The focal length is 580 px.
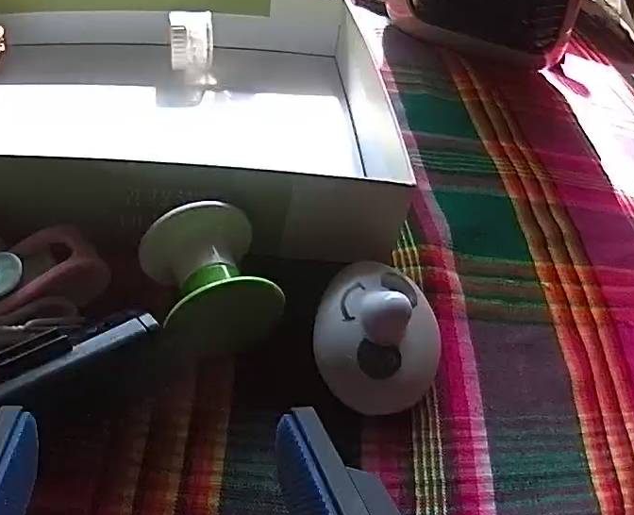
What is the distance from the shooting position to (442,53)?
1.061 ft

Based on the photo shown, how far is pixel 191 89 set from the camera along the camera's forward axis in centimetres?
25.0

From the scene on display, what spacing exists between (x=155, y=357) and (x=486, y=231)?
0.139m

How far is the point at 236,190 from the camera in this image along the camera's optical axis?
0.169 meters

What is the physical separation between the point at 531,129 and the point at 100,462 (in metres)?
0.255

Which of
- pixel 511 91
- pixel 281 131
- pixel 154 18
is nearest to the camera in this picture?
pixel 281 131

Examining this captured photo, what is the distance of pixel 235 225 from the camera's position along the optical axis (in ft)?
0.538

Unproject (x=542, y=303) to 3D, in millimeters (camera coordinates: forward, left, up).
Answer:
(201, -84, -16)

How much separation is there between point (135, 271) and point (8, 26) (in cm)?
17.8

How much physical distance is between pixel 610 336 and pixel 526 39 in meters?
0.187

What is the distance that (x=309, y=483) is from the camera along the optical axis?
9.5 cm

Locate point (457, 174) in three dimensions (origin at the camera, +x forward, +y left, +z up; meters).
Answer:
(0.242, -0.061, 0.034)

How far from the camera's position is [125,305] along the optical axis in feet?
0.548

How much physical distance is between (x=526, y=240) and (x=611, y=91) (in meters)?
0.207

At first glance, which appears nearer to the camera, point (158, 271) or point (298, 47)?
point (158, 271)

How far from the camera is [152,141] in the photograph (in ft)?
0.724

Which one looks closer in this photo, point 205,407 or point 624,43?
point 205,407

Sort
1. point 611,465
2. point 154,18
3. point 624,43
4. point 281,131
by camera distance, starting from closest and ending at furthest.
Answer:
point 611,465
point 281,131
point 154,18
point 624,43

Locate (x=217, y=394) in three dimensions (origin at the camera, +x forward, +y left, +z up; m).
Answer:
(0.153, 0.026, -0.037)

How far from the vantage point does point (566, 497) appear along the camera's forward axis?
151 mm

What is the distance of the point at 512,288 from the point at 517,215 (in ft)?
0.136

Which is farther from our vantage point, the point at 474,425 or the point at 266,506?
the point at 474,425

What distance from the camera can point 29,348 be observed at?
123mm
